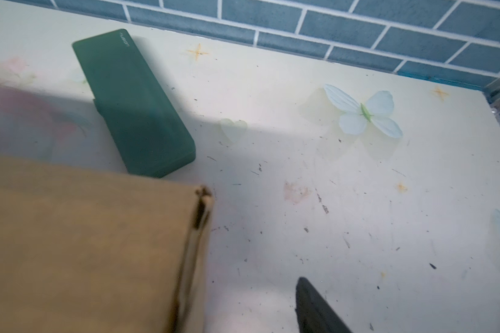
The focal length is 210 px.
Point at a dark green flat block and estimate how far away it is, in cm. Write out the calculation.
Position in the image: (134, 104)
Opposite edges: (102, 117), (162, 88)
Apparent span = sqrt((162 - 102)^2 + (117 - 88)^2) = 67 px
Physical span ≈ 6.9 cm
Distance = focal length * physical span / apparent span = 210 * 6.9 / 67 = 21.6 cm
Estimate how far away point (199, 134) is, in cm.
24.6
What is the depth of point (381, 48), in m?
0.34
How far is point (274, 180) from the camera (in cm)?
23.2
